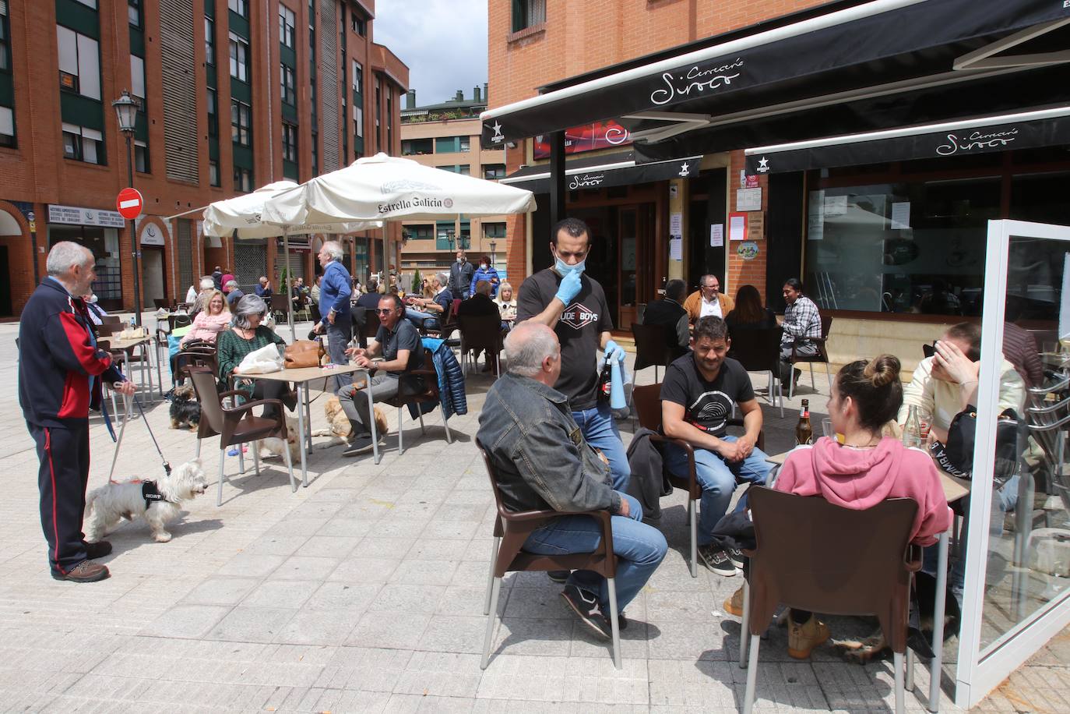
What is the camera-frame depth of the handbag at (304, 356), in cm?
616.8
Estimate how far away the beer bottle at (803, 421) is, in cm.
408.2
